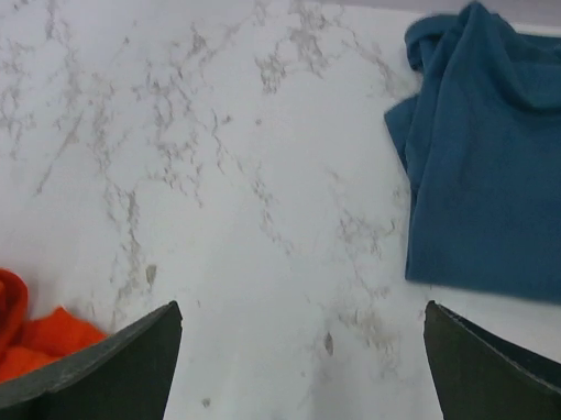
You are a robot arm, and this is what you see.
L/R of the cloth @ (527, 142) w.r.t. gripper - Right.
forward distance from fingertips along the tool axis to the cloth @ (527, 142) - 7 in.
